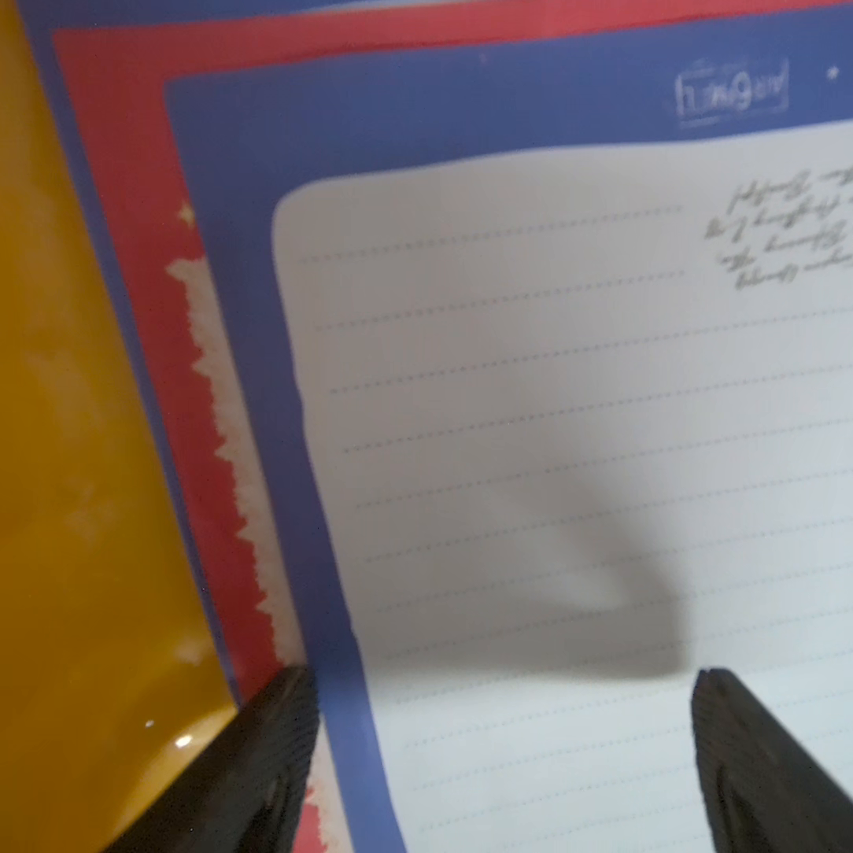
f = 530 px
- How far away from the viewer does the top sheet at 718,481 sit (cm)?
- Roughly 9.1 centimeters from the viewpoint.
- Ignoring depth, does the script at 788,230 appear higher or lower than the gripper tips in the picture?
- The script at 788,230 is higher in the picture.
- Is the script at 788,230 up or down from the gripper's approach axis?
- It's up in the gripper's frame.
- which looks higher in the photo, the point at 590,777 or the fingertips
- The fingertips are higher in the photo.
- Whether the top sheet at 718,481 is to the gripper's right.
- yep
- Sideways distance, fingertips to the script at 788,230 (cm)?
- That's 4.4 centimeters to the right.
